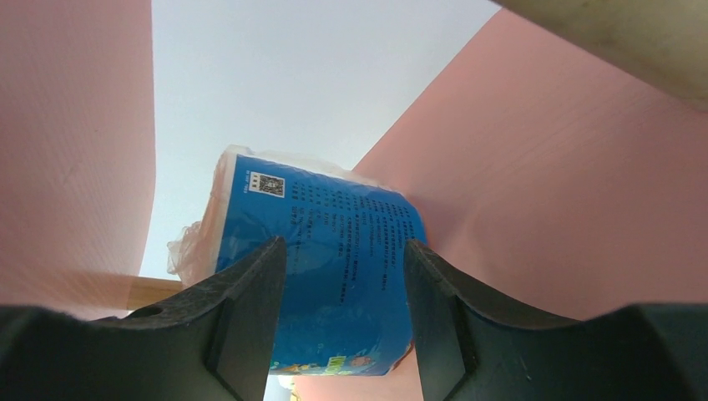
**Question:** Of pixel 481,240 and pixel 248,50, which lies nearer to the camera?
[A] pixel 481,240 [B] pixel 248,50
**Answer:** A

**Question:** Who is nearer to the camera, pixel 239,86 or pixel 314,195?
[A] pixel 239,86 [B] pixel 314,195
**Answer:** B

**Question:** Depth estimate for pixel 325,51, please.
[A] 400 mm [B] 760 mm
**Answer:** A

